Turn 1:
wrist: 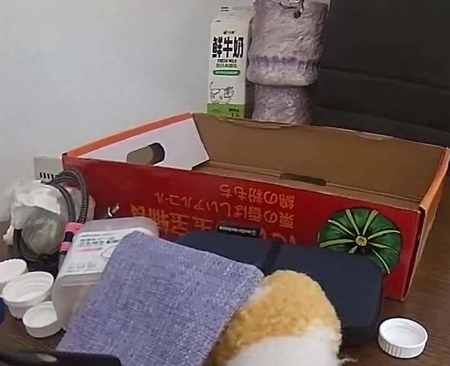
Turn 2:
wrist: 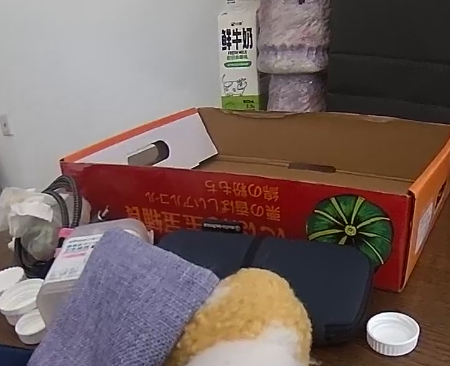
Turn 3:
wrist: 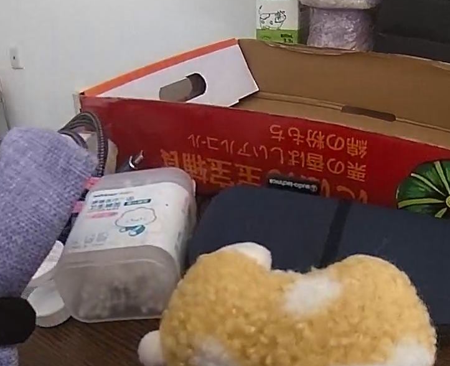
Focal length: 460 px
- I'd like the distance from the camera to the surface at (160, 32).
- Maybe 41.9 inches.
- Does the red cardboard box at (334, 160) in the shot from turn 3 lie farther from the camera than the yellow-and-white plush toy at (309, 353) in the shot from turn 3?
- yes
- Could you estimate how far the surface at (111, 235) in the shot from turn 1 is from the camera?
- It's about 12.6 inches away.
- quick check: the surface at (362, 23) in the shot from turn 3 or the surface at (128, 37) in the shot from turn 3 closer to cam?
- The surface at (362, 23) in the shot from turn 3 is nearer the lens.
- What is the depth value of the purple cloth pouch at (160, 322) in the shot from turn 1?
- 8.5 inches or so.
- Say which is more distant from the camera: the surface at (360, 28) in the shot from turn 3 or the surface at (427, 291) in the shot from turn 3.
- The surface at (360, 28) in the shot from turn 3 is farther.
